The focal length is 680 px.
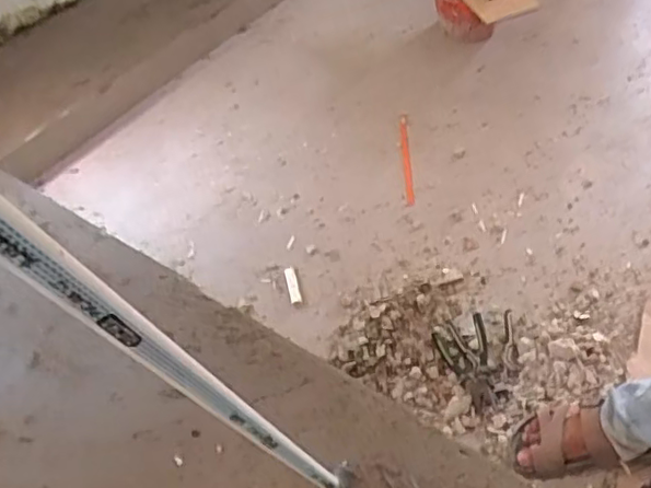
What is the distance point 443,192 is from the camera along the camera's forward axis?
4.882 ft

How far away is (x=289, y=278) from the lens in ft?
4.450

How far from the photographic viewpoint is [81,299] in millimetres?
366

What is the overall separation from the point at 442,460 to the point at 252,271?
0.579 m

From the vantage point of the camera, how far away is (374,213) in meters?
1.472

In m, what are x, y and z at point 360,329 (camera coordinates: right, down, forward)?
(0.070, 0.161, 1.275)

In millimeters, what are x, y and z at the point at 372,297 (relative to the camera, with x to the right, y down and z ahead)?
(98, 106, 1352)

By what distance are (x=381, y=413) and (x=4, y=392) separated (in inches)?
26.05

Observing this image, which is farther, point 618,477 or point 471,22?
point 471,22

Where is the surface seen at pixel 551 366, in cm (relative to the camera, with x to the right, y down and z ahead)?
(40.6, 21.9, 116.9)

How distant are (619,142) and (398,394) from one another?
83.8 centimetres

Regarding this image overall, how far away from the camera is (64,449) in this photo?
115.0cm

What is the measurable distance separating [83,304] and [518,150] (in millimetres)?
1338

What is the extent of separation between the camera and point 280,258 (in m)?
1.427

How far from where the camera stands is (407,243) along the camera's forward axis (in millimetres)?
1415

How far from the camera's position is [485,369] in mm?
1186

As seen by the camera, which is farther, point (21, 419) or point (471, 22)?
point (471, 22)

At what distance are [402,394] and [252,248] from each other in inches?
17.96

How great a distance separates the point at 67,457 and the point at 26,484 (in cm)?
6.3

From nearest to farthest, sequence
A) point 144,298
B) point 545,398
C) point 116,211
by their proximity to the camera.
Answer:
point 545,398 → point 144,298 → point 116,211

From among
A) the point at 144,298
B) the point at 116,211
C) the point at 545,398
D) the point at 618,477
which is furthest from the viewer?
the point at 116,211

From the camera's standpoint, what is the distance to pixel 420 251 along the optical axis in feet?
4.628

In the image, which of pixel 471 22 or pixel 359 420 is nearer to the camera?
pixel 359 420
